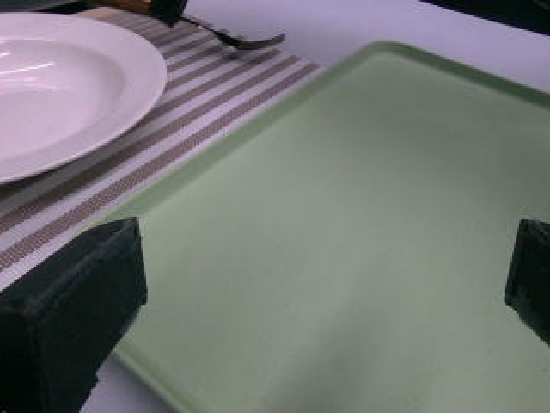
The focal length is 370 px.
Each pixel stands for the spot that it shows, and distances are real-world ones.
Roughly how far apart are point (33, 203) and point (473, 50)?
455 mm

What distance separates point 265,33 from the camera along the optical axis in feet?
1.340

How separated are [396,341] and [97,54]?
290 millimetres

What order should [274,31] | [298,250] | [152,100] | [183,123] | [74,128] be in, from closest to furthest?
[298,250]
[152,100]
[74,128]
[183,123]
[274,31]

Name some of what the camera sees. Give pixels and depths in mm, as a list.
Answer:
- tray (375, 224): 219 mm

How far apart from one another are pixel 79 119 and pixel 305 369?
0.731 feet

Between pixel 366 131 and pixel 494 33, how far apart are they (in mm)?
319

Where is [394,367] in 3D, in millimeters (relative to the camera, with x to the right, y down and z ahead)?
(53, 71, 161)

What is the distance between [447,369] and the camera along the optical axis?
16.1cm

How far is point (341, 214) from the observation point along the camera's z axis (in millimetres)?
223

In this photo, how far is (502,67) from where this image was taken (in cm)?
38.9

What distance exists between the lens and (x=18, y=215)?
0.209 m

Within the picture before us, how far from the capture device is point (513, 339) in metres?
0.172

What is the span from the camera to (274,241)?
0.205 m

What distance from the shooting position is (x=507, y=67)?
0.390m

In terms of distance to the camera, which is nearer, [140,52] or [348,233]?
[348,233]

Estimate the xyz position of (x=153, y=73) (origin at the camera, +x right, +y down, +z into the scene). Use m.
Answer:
(-0.084, -0.092, 0.262)

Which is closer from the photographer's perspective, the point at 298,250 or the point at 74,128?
the point at 298,250
